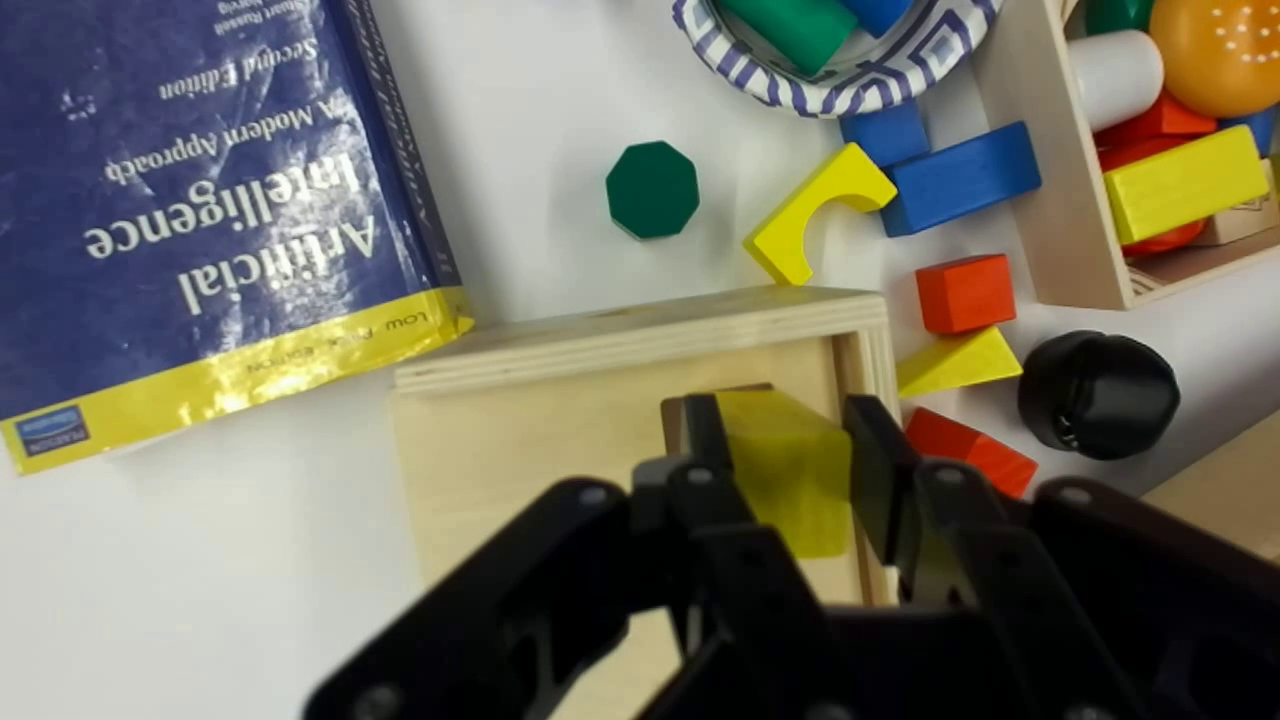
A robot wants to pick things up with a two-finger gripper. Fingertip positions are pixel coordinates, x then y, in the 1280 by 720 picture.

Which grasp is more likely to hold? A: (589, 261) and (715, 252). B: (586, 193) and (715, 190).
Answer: B

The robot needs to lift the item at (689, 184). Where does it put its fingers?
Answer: [[588, 173], [713, 221]]

